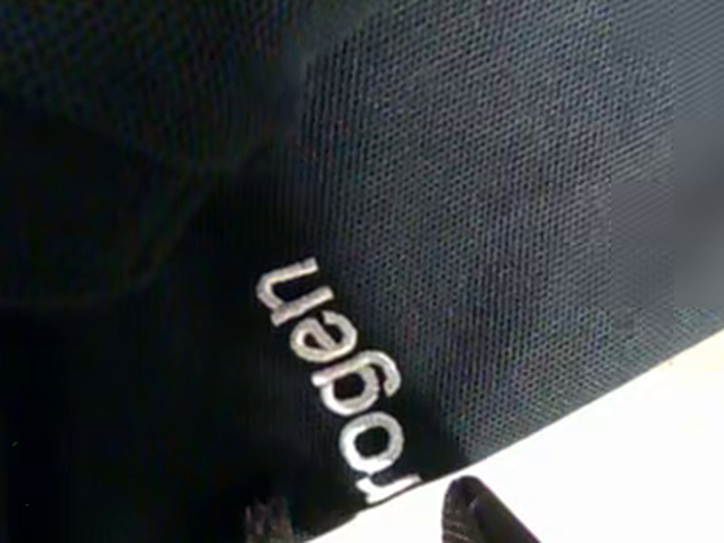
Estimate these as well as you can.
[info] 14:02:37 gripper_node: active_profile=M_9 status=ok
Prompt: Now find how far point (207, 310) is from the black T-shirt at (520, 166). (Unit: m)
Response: roughly 0.047m

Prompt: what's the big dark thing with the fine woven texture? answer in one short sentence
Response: it's a piece of dark fabric, maybe a garment.

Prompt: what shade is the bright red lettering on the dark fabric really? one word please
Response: white

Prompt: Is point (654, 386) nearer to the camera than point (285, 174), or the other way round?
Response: Point (285, 174) is in front.

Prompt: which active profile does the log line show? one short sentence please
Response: the active profile is M_9.

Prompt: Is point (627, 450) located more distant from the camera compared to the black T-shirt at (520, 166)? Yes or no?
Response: yes

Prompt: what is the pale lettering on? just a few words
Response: on the dark fabric

